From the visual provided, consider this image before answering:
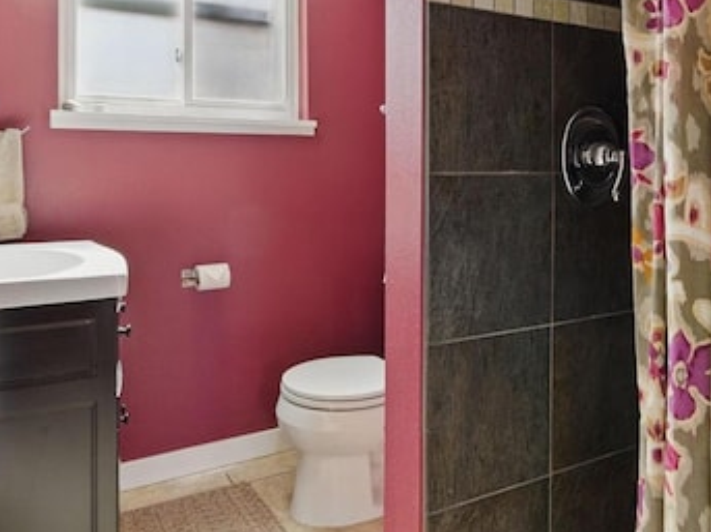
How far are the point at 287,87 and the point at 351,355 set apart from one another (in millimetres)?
1156

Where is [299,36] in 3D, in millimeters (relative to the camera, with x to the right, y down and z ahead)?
(-227, -937, 2387)

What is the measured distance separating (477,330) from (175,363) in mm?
1499

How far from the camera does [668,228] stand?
86cm

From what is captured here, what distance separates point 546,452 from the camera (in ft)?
3.90

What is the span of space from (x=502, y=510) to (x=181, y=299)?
1.47 metres

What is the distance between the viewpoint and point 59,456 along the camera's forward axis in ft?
4.49

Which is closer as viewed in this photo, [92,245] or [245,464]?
[92,245]

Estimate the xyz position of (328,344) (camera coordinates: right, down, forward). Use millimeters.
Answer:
(-114, 319, 2583)

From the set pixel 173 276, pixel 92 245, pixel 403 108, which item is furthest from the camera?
pixel 173 276

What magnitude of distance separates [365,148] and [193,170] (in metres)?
0.74

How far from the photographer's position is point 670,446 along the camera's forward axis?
2.95ft

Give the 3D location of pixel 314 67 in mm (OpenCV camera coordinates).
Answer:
(-169, -816, 2412)

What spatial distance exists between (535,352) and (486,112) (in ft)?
1.49

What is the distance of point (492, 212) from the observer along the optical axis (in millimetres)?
1079

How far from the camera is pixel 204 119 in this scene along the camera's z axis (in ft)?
7.20

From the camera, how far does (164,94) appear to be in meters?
2.23

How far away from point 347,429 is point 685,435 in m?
1.15

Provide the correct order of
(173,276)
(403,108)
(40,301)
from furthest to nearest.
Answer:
(173,276)
(40,301)
(403,108)

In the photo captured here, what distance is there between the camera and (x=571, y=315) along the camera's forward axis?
1.19 meters

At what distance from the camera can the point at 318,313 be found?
8.35 ft

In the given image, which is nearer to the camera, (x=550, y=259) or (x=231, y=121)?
(x=550, y=259)

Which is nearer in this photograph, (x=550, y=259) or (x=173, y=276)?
(x=550, y=259)
